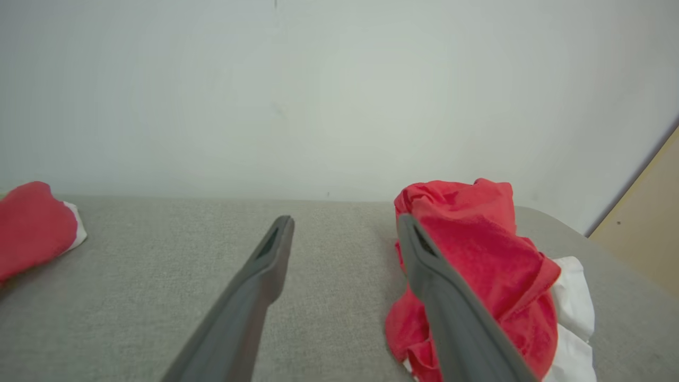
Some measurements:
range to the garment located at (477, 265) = 8 in.
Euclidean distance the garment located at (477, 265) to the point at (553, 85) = 29 in.
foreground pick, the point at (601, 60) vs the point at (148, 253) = The point at (148, 253).
